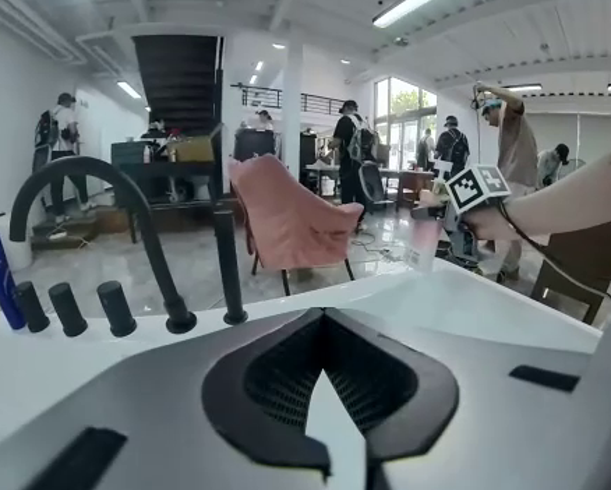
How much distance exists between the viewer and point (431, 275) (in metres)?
0.55

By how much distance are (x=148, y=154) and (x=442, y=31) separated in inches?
160.86

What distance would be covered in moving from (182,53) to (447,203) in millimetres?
3964

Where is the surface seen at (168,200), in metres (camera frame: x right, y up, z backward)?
(-1.721, 0.495, -2.351)

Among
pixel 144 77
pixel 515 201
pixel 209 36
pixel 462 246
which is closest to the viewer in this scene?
pixel 515 201

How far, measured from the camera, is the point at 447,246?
1791mm

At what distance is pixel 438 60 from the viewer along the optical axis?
2469 millimetres

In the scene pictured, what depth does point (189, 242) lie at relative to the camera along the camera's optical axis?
2.19m

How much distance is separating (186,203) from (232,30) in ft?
7.68

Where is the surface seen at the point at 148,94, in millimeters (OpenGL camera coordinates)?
(-2809, 2446, -2601)

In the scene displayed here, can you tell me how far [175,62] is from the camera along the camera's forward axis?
88.46 inches

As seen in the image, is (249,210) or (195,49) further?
(195,49)

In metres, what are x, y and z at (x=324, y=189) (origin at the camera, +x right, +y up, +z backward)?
(0.331, 0.984, -3.615)

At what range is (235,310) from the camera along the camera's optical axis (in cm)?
37.1

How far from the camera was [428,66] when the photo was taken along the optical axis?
276.2 centimetres

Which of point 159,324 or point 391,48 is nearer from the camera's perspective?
point 159,324

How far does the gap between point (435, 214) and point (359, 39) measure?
145.73 inches

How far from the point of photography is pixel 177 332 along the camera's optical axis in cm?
33.8

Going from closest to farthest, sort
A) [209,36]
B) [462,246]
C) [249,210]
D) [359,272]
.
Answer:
[462,246]
[249,210]
[359,272]
[209,36]

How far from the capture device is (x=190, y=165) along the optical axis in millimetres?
2109

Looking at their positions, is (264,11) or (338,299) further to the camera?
(264,11)

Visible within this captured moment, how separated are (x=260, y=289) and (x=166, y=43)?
3.62 meters

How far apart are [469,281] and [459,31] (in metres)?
3.60
